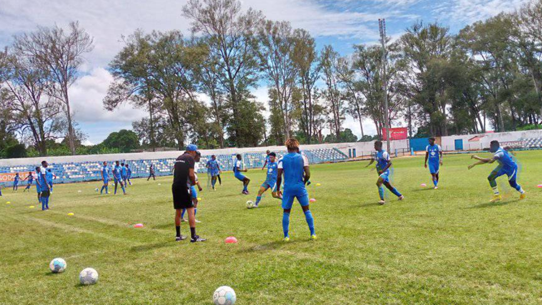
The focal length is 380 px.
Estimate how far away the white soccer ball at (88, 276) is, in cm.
579.3
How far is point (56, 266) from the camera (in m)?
6.496
